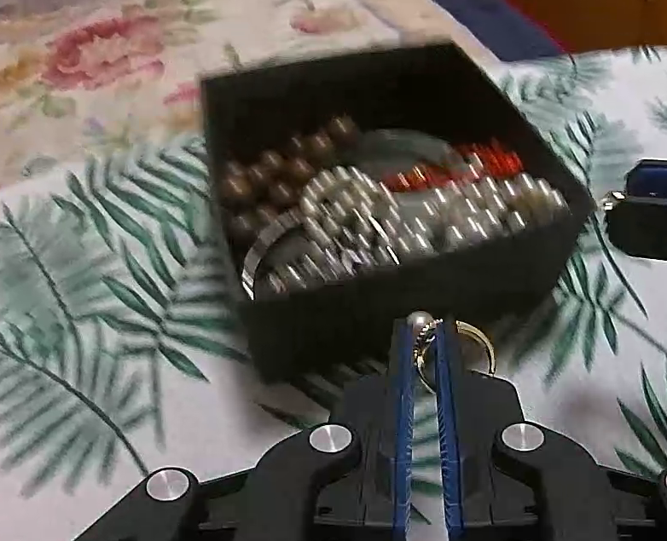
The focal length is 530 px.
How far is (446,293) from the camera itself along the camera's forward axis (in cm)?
17.7

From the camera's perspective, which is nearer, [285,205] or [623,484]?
[623,484]

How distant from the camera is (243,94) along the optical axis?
0.23 metres

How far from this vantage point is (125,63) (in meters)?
0.89

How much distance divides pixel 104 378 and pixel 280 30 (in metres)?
0.92

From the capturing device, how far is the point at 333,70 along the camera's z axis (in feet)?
0.77

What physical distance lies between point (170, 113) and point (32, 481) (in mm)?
697

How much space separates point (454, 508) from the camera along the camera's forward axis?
0.240 ft

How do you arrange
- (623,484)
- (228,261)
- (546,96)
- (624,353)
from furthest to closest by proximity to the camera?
(546,96) > (624,353) > (228,261) > (623,484)

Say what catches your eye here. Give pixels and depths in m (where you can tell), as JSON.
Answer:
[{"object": "small gold-ring earring", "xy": [473, 333]}, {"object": "palm-leaf cover", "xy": [43, 392], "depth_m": 0.190}, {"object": "black open box", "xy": [416, 299]}, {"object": "floral bed", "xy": [86, 50], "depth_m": 0.928}]

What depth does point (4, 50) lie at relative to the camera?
932 millimetres

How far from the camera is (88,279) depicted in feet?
0.74

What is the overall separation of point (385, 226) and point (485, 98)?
0.260 feet

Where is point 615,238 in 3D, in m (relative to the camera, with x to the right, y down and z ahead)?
(0.076, -0.007, 0.128)

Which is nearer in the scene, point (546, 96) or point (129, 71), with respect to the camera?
point (546, 96)

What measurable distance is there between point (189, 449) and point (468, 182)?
0.15 meters

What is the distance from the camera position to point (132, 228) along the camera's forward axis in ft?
0.80

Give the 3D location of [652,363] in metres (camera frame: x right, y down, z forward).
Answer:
(0.129, 0.043, 0.187)
